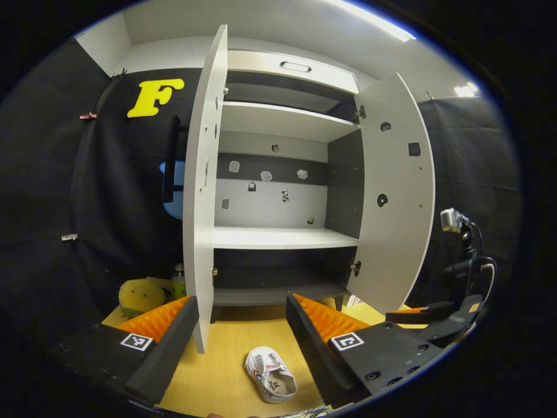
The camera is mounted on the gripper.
> i need the depth for the point at 151,232
Use m. Return JSON.
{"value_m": 0.700}
> i need the depth for the point at 358,144
Use m. Return JSON.
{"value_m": 0.580}
> i need the depth for the point at 316,233
Use m. Return JSON.
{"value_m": 0.690}
> i need the depth for the point at 309,205
Use m. Return JSON.
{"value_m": 0.813}
> i need the depth for the point at 128,251
Use m. Return JSON.
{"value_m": 0.656}
> i need the depth for the point at 325,139
Use m. Return JSON.
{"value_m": 0.748}
